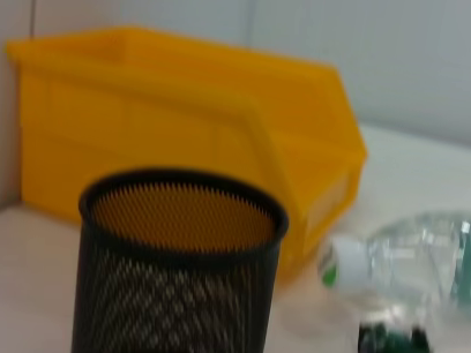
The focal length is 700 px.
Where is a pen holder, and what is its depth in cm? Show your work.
Location: (177, 294)
Edge pixels: (77, 274), (273, 285)
Span in pixels = √((273 - 77)² + (285 - 274)²) = 196 px
True span ≈ 7.4 cm
Depth = focal length · true span / span in pixels = 700 · 7.4 / 196 = 26.4 cm
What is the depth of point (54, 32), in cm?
50.5
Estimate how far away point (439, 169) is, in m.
0.678
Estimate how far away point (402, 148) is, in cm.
73.3
